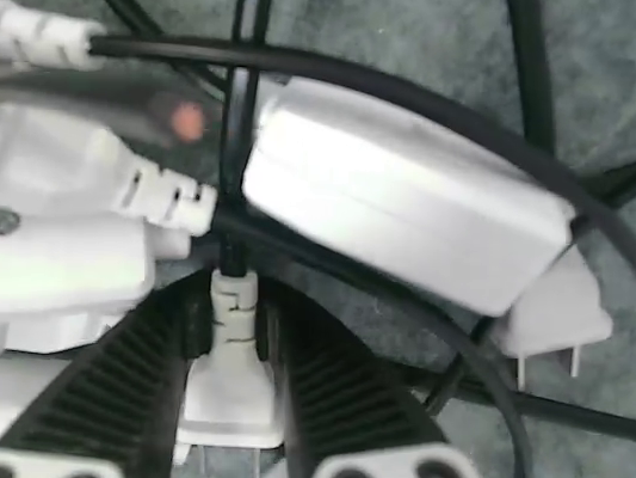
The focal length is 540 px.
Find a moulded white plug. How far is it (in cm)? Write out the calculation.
Pixel: (227, 391)
Opposite edges: (229, 445), (240, 277)
Span in the image = sqrt((240 - 229)**2 + (445 - 277)**2) = 168 px
True span ~ 3.9 cm
Distance = focal length * true span / span in the image = 540 * 3.9 / 168 = 12.5 cm
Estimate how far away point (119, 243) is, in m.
0.105
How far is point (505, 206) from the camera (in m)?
0.095
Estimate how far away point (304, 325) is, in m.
0.111
